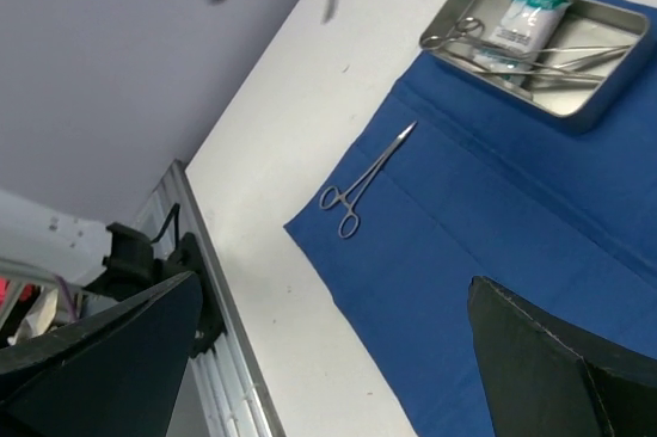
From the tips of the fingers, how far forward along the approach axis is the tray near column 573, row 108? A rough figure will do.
Roughly 23 centimeters.
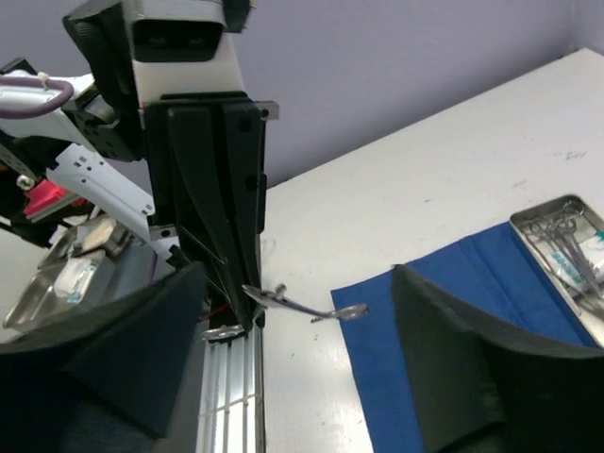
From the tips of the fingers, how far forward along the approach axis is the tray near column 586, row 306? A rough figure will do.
Roughly 11 centimeters.
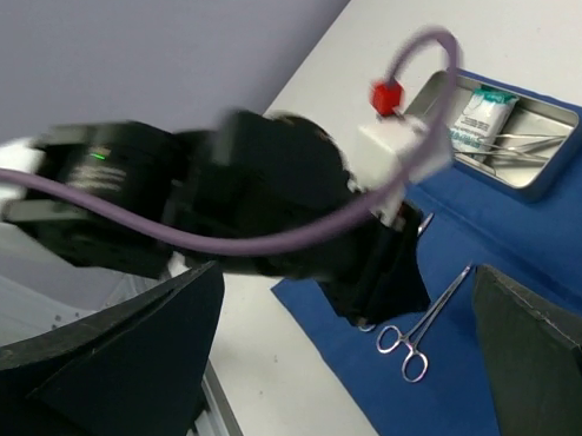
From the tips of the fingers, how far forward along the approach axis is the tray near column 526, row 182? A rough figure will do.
Roughly 23 centimeters.
